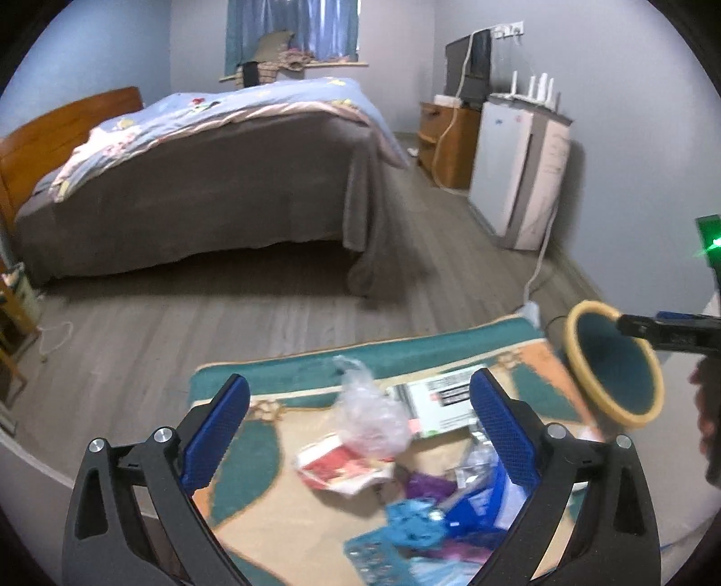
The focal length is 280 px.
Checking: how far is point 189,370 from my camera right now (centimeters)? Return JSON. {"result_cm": 57.2}
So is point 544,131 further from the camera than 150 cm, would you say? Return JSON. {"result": false}
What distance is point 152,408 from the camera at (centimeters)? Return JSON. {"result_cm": 48.2}
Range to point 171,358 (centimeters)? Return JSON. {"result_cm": 59.1}
